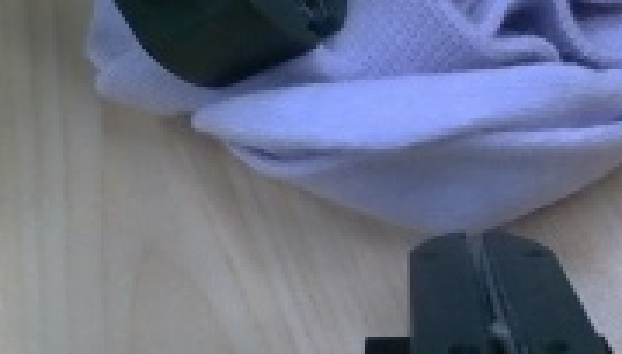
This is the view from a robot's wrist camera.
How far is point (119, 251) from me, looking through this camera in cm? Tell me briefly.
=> The camera is 13.1 centimetres from point (119, 251).
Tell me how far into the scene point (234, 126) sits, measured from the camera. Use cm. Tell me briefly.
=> The depth is 10.4 centimetres.
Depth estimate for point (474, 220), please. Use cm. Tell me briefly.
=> It's about 9.8 centimetres away.
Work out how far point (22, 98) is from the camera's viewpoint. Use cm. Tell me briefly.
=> The depth is 15.5 centimetres.
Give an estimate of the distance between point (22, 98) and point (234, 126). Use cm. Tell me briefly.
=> They're about 6.8 centimetres apart.
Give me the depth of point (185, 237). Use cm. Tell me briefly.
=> It's about 13.0 centimetres away.
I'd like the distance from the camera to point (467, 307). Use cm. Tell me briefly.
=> Close to 7.5 centimetres.
